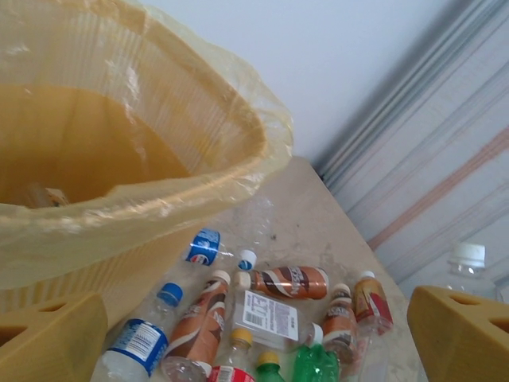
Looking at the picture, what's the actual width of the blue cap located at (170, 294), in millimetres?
Approximately 30 millimetres.
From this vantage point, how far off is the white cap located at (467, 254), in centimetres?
Approximately 70.4 centimetres.
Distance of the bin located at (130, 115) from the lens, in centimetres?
Approximately 36.1 centimetres.
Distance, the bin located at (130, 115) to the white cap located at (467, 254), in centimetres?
Approximately 76.1 centimetres.
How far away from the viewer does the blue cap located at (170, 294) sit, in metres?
Approximately 0.405 metres.
